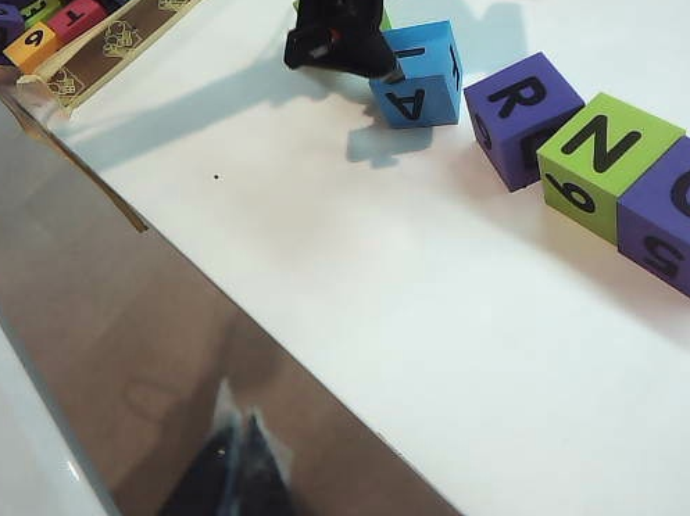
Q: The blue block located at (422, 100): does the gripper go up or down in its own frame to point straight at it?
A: In the gripper frame, pointing straight at the blue block located at (422, 100) requires the gripper to move down.
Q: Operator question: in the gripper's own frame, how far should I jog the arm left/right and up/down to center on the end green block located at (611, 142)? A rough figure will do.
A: It's 6 inches to the right and 3 inches down.
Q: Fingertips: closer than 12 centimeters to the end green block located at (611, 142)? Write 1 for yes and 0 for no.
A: 0
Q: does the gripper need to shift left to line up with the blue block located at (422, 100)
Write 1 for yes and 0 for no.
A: 0
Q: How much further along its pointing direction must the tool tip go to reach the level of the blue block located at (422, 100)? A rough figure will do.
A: Looks like 13 inches.
